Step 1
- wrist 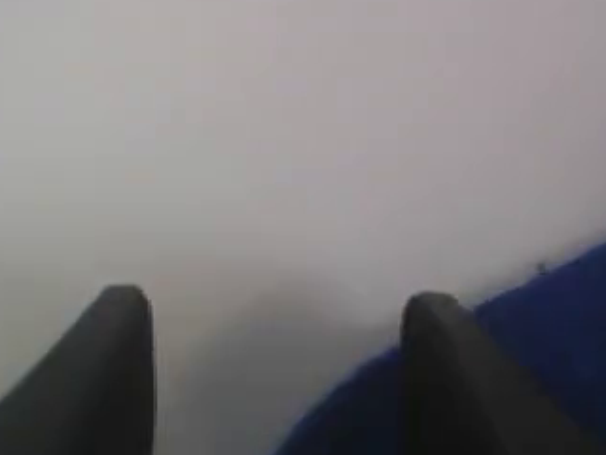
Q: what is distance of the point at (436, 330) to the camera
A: 106 mm.
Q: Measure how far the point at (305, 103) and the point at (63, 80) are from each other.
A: 39 mm.
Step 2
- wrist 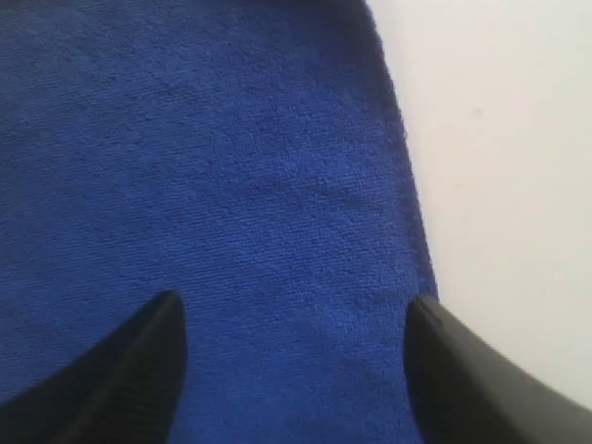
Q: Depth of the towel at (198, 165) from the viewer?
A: 165 mm.
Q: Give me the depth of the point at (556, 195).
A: 152 mm.
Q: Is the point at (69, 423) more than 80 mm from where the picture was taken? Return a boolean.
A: False
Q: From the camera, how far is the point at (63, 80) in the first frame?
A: 146 mm.
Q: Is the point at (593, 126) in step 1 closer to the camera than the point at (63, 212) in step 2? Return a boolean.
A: True
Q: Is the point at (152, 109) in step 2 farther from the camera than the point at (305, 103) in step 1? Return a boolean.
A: True
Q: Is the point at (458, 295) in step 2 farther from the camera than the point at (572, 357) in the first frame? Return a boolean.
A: True
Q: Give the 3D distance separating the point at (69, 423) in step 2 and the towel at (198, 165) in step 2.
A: 109 mm.
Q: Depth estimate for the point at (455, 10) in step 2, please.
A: 153 mm.
